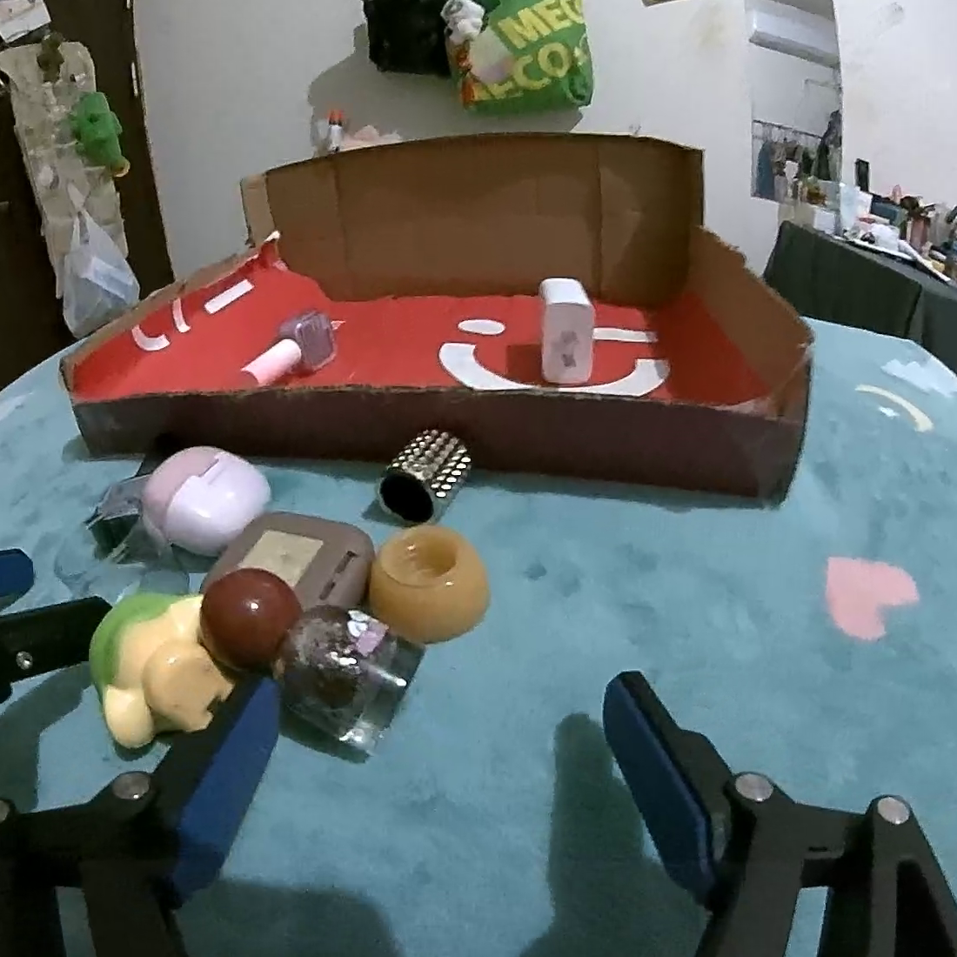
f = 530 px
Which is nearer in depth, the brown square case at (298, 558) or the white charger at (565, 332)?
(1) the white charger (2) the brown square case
2
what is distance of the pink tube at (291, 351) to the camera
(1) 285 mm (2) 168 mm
1
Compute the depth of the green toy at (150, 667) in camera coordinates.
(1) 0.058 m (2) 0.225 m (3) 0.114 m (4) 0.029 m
3
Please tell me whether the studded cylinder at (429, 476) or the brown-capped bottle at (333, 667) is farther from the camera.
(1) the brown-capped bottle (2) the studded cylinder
2
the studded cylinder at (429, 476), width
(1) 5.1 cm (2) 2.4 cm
2
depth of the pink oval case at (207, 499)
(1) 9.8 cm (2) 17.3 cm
2
